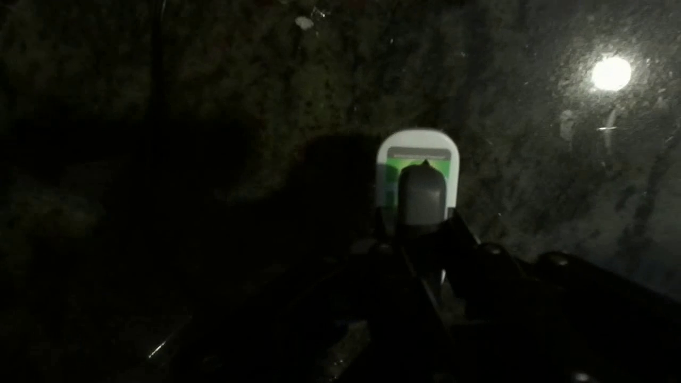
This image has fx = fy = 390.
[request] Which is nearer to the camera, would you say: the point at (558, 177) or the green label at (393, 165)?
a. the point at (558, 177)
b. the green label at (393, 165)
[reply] b
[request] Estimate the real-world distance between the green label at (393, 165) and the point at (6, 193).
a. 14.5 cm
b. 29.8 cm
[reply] b
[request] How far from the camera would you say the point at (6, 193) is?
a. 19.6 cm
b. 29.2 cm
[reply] b
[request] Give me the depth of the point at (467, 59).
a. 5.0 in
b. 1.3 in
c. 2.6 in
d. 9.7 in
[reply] d
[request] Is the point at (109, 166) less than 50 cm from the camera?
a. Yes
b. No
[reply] a
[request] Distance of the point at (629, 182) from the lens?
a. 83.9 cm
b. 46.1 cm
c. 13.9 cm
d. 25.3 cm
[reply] d
